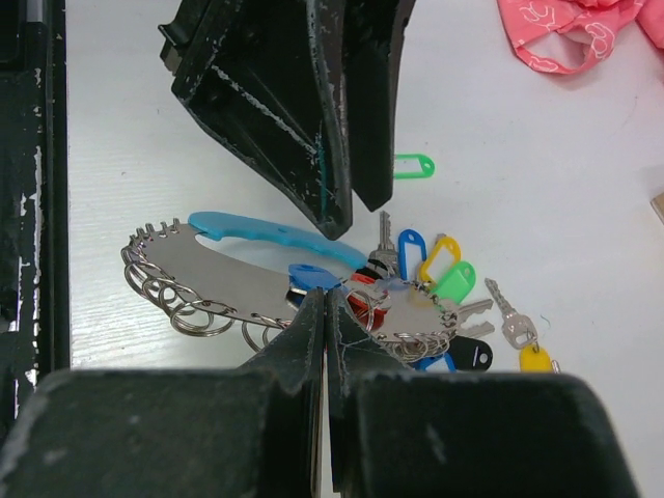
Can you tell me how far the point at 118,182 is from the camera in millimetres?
264

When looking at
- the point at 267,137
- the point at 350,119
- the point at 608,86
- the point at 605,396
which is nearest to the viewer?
the point at 267,137

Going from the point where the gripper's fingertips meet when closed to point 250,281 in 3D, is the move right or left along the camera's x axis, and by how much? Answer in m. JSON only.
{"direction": "left", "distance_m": 0.031}

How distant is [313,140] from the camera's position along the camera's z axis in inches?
5.89

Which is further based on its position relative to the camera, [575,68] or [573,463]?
[575,68]

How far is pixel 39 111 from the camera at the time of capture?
27.1cm

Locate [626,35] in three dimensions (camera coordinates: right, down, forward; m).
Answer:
(0.357, -0.260, 0.487)

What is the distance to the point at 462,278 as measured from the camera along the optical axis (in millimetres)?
286

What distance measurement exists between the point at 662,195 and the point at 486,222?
7.31 inches

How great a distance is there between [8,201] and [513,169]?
37.0 centimetres

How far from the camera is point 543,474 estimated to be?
2.9 cm

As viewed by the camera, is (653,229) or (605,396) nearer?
(605,396)

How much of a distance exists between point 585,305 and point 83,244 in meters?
0.353

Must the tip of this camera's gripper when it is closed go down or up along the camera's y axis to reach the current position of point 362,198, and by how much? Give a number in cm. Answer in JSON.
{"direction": "up", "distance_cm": 4.2}

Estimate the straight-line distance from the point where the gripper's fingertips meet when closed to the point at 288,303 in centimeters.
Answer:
1.9

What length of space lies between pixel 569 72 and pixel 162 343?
447 millimetres

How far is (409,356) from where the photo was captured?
7.32 inches

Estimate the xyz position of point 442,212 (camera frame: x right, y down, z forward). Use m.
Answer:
(0.085, -0.029, 0.313)

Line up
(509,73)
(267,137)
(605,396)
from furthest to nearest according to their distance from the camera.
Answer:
(509,73), (605,396), (267,137)

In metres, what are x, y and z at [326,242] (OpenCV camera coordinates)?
(-0.004, -0.005, 0.265)

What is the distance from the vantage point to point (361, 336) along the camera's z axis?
9.7 cm

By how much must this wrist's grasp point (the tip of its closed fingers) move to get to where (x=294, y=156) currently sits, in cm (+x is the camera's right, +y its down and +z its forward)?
(-1.3, -5.3, 0.8)

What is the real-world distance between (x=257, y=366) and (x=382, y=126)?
13.6 cm

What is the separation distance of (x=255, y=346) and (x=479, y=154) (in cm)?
24.8

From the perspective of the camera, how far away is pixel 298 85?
14.3cm

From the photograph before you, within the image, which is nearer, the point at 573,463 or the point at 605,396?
the point at 573,463

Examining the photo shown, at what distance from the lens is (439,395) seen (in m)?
0.032
